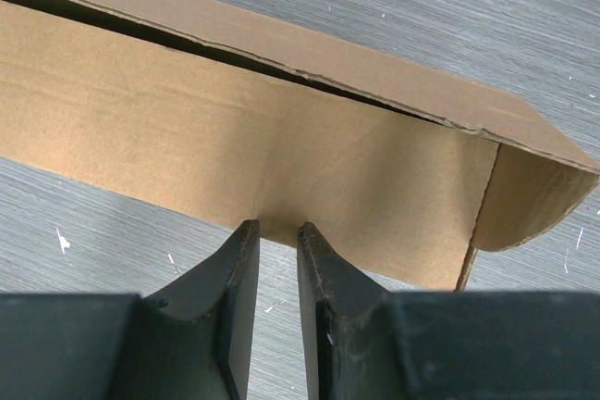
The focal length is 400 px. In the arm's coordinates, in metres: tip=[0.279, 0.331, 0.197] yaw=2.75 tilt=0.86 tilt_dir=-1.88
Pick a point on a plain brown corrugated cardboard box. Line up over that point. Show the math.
Plain brown corrugated cardboard box: at (344, 138)
Where the gripper would land: (276, 230)
Gap right in the image ≈ 0.026 m
Gap up in the image ≈ 0.034 m
Image right, in the arm's axes = (cos(yaw), sin(yaw)) = (cos(2.75), sin(2.75)) = (-0.924, 0.382)
Image up, in the arm's axes = (-sin(yaw), cos(yaw)) = (-0.382, -0.924)
Move = gap right * image right + gap up * image up = 0.026 * (-0.924, 0.382) + 0.034 * (-0.382, -0.924) = (-0.037, -0.021) m
New position = tip + move = (0.279, 0.331) + (-0.037, -0.021) = (0.242, 0.310) m
Length of the move = sqrt((-0.037)^2 + (-0.021)^2) = 0.043 m
Lined up to begin with (within 0.02 m)? 0.043 >= 0.02, so no
